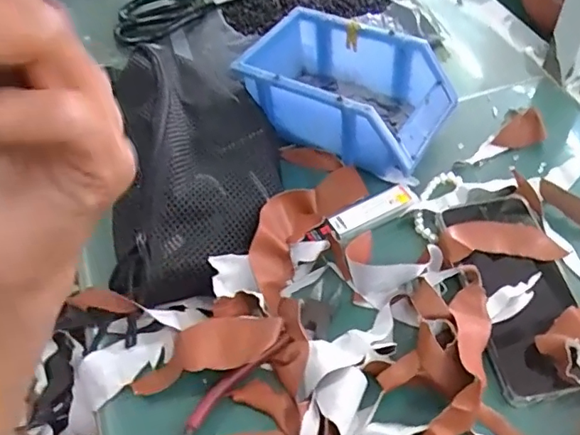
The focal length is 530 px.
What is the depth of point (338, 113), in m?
0.462
